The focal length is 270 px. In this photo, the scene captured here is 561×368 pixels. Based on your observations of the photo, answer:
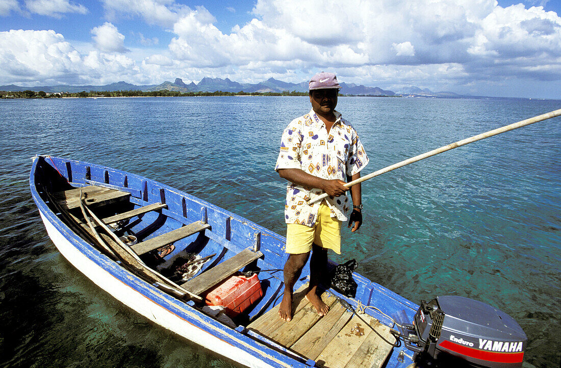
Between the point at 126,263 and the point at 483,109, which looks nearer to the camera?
the point at 126,263

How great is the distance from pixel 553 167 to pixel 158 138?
27318mm

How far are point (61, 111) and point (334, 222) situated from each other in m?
65.1

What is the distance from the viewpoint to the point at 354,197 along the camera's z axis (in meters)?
3.29

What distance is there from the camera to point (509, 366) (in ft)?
8.30

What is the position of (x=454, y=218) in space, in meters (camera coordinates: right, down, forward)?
(5.84, 1.14, 9.09)

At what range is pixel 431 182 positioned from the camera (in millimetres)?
12164

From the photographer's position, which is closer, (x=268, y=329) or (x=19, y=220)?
(x=268, y=329)

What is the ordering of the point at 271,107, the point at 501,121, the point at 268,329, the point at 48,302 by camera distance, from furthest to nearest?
the point at 271,107 > the point at 501,121 > the point at 48,302 > the point at 268,329

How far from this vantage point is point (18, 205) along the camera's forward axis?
980 cm

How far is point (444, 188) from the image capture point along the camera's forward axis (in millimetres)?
11539

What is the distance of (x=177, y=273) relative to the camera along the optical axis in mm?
5480

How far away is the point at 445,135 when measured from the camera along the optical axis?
25625 mm

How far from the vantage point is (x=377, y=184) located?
11.9 meters

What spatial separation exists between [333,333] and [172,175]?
39.2 ft

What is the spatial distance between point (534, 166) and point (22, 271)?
23.0 metres

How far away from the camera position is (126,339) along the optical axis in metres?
4.73

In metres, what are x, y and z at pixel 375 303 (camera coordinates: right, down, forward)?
(1.32, 1.65, 3.76)

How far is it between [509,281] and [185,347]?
7188mm

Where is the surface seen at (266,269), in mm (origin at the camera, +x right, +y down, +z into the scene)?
(-261, 1593, 5043)

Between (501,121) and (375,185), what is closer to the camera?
(375,185)

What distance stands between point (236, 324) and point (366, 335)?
6.61ft

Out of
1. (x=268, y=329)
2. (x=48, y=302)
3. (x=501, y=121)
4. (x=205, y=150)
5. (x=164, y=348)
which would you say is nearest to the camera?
(x=268, y=329)
